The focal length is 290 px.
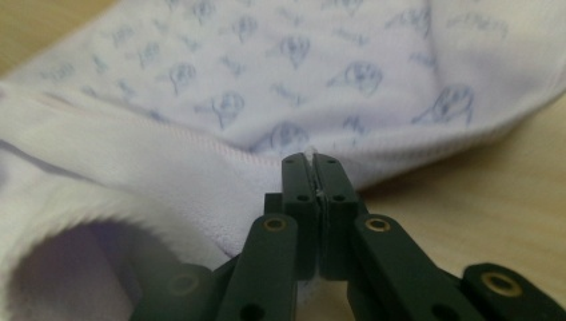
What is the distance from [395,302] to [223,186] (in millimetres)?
99

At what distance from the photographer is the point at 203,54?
20.7 cm

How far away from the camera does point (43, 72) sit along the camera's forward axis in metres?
0.248

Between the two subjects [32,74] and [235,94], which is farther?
[32,74]

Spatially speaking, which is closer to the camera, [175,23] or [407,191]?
[407,191]

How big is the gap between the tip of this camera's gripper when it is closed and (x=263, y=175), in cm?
2.9

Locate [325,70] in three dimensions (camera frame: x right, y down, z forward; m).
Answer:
(0.026, -0.054, 0.173)

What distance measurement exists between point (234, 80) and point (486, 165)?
0.144 meters

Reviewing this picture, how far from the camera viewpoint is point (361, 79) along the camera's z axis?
0.164 meters

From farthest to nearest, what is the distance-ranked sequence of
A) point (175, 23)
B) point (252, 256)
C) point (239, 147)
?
point (175, 23) → point (239, 147) → point (252, 256)

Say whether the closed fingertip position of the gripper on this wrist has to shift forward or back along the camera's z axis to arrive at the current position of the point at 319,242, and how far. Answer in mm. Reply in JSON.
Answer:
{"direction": "back", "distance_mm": 27}

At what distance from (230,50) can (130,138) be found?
90mm

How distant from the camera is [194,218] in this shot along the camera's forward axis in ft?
0.413

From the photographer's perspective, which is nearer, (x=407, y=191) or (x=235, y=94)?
(x=407, y=191)

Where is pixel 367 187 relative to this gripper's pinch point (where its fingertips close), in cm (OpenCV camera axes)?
(2.8, 0.3, 1.2)

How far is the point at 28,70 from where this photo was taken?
25.6 cm

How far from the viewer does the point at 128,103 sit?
0.657 feet

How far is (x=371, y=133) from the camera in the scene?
0.437 feet

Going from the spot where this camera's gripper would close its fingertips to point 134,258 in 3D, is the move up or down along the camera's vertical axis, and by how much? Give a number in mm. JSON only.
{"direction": "down", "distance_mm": 31}

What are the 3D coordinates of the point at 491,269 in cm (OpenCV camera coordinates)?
(4.1, 2.1, 5.7)

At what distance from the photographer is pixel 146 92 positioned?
20.1 cm

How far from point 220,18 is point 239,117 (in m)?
0.101

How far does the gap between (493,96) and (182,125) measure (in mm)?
164

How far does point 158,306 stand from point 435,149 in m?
0.105

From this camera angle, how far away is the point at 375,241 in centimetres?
6.5

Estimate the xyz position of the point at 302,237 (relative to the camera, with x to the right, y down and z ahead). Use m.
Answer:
(0.006, 0.021, 0.081)

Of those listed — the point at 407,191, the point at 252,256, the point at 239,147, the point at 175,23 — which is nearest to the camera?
the point at 252,256
